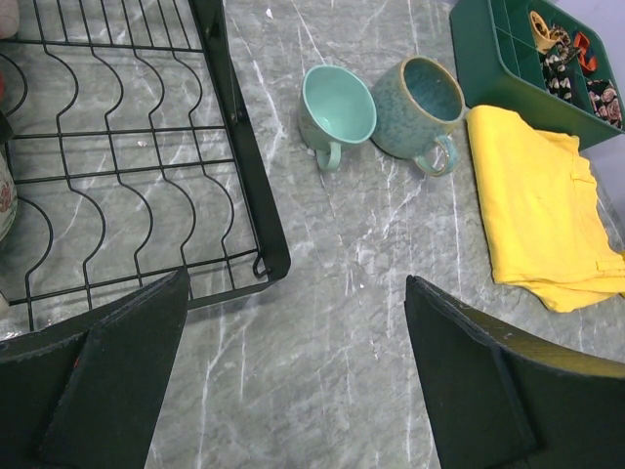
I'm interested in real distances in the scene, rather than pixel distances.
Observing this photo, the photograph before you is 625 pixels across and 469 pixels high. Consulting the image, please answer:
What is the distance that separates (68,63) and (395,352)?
0.417 meters

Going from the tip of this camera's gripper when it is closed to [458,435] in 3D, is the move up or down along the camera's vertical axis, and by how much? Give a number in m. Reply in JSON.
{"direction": "down", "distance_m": 0.032}

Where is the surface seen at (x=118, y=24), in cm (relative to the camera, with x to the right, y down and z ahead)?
(-19.2, -21.2, 37.7)

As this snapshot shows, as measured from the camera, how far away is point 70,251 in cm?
29.8

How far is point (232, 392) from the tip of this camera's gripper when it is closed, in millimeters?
209

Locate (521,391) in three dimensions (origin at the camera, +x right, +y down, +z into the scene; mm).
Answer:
(37, 27, 66)

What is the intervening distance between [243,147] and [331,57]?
235 mm

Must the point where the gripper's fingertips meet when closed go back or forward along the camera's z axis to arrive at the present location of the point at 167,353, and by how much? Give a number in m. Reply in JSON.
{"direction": "back", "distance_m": 0.021}

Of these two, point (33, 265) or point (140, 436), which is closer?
point (140, 436)

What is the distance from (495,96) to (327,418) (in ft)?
1.630

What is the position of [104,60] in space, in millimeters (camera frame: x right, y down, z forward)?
(-196, -168, 358)

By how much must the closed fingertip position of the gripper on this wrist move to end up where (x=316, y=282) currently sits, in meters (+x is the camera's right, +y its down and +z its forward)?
(0.012, 0.028, 0.233)

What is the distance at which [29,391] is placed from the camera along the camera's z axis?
0.066 meters

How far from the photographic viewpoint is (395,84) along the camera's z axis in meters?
0.414

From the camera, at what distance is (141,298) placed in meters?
0.113

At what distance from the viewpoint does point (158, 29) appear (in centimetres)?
39.6

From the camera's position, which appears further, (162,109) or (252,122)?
(252,122)

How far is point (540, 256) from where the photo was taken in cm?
50.4

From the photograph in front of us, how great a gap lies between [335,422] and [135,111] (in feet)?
1.121

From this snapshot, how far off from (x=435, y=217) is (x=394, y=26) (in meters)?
0.314

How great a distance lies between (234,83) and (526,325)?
1.493 ft

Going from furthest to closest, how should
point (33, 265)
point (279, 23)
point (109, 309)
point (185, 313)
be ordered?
1. point (279, 23)
2. point (33, 265)
3. point (185, 313)
4. point (109, 309)

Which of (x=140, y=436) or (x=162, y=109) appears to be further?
(x=162, y=109)

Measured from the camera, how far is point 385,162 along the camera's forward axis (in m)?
0.478

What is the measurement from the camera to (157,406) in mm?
121

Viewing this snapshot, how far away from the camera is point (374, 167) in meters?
0.467

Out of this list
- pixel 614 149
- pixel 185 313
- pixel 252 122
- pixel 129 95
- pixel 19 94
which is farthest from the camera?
pixel 614 149
